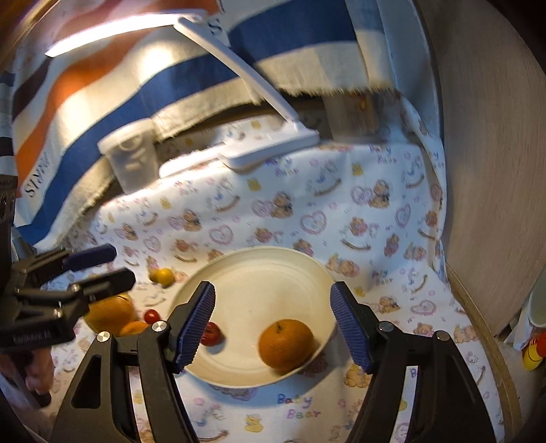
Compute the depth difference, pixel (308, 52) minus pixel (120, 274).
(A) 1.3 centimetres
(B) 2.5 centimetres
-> B
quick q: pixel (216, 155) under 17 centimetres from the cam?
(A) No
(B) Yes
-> A
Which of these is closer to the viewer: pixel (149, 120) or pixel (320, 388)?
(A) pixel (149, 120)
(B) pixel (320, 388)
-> B
